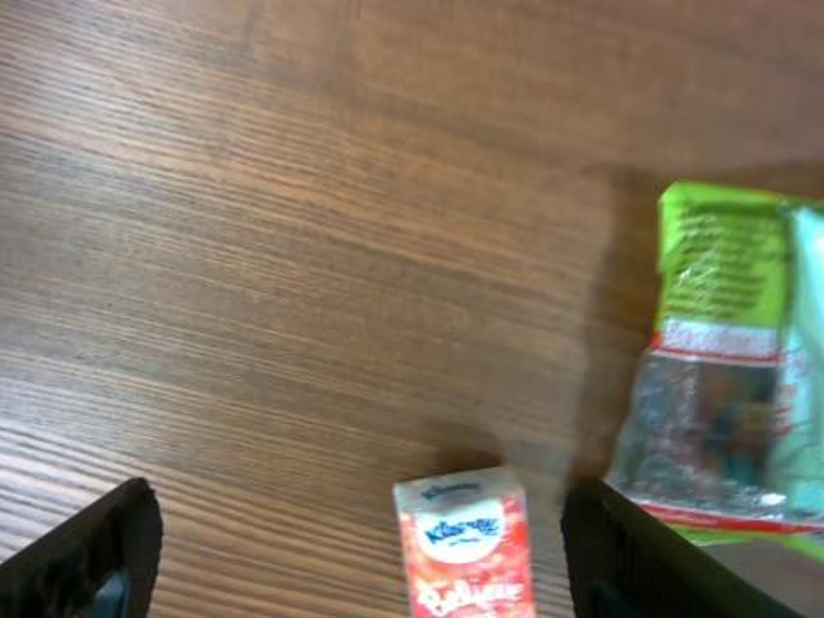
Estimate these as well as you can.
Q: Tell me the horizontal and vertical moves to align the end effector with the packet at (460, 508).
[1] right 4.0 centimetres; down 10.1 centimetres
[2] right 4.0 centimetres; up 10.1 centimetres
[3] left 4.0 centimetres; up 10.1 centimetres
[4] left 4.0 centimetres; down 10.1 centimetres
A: 1
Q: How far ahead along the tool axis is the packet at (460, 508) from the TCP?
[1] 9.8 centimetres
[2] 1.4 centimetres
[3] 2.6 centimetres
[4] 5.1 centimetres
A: 1
